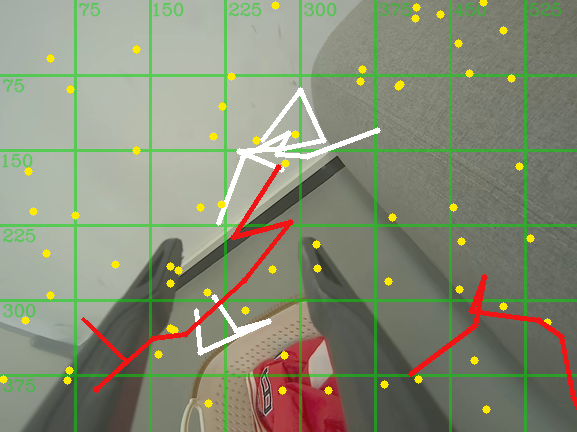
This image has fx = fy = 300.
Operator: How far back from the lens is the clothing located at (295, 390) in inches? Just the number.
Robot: 15.6
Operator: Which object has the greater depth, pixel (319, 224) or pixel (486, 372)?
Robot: pixel (319, 224)
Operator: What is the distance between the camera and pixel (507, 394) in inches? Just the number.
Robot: 14.5
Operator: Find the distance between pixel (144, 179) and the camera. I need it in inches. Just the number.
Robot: 25.3
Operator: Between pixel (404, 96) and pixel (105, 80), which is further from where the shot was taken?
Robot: pixel (105, 80)
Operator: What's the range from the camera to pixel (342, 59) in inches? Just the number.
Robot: 14.9
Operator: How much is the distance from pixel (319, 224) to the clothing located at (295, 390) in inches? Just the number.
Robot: 15.3
